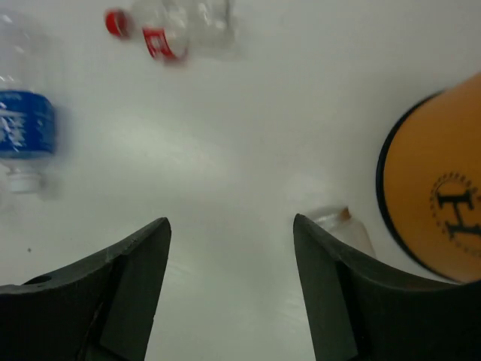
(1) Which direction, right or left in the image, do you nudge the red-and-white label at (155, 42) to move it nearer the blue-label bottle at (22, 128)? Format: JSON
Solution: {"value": "left"}
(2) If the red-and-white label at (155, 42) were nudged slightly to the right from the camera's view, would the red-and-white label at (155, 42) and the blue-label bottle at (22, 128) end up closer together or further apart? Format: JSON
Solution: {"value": "further apart"}
